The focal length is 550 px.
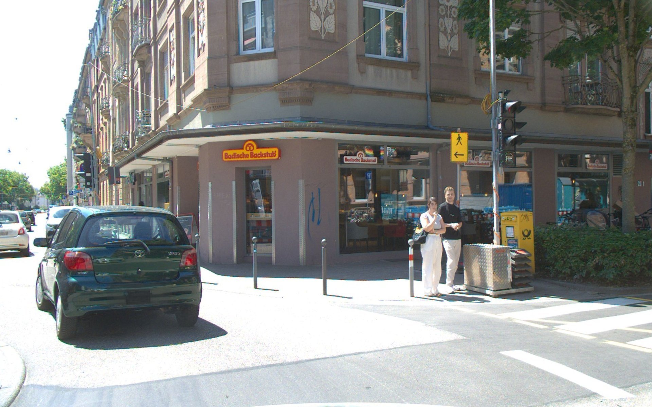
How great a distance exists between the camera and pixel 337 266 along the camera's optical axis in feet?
43.1

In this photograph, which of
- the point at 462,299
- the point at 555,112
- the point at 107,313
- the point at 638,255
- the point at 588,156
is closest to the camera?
the point at 107,313

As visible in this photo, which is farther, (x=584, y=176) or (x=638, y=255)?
(x=584, y=176)

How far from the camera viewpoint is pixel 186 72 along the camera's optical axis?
688 inches

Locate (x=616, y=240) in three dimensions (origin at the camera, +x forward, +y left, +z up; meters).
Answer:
(10.38, -5.39, -0.72)

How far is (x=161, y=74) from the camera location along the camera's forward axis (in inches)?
842

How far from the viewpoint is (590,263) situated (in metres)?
11.2

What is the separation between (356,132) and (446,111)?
3.96 metres

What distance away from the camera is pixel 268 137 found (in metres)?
13.0

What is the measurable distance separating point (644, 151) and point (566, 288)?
4742 mm

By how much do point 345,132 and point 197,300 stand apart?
7.15m

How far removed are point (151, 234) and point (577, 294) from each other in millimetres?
7183

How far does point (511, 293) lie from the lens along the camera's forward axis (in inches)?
385

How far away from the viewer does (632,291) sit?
983 centimetres

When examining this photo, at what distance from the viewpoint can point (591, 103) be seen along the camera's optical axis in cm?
1794

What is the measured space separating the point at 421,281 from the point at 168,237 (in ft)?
15.1

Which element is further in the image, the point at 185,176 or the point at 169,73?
the point at 169,73

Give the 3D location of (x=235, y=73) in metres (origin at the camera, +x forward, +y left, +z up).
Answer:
(14.27, 2.50, 3.14)

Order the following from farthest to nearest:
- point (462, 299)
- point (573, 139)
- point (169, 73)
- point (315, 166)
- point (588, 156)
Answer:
1. point (169, 73)
2. point (588, 156)
3. point (573, 139)
4. point (315, 166)
5. point (462, 299)

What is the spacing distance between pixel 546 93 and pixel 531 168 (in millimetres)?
2393

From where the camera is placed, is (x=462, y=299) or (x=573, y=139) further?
(x=573, y=139)

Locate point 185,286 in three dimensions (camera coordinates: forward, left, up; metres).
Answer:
(6.36, 1.70, -0.96)

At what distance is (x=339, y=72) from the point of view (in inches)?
554
